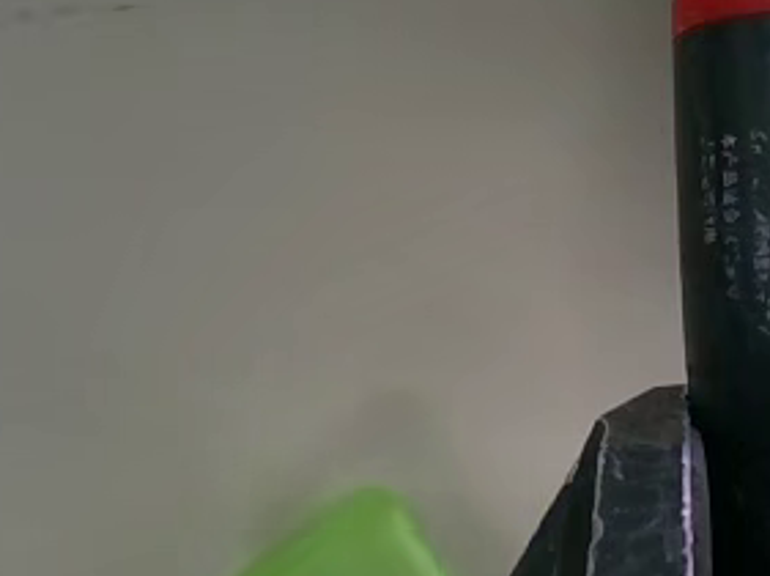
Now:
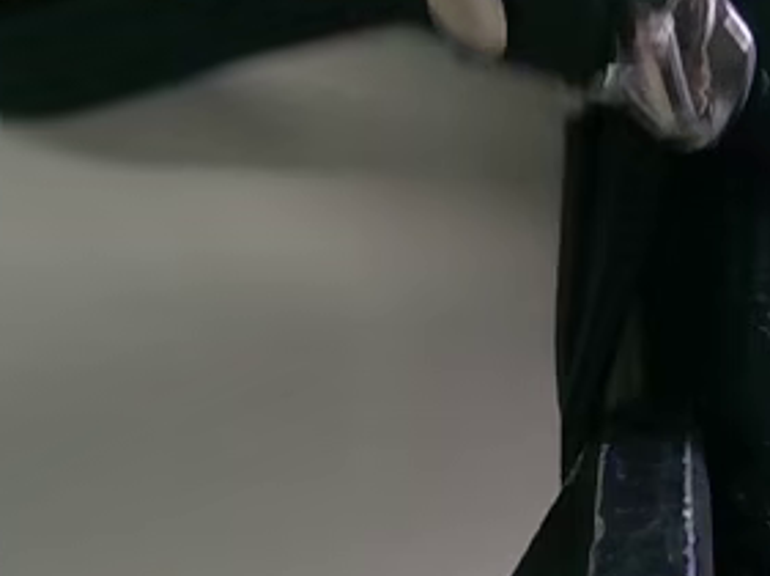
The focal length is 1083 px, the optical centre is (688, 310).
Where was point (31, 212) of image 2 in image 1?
out of view
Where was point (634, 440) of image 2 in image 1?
on the gripper
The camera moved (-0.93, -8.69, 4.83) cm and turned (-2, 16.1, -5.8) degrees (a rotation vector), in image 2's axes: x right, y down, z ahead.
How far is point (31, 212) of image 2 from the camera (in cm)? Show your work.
In image 1: out of view, so can't triangulate
Depth ~ 10.0 cm
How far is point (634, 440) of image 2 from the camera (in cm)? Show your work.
In image 1: it moves with the camera, so can't triangulate
Depth ~ 8.1 cm
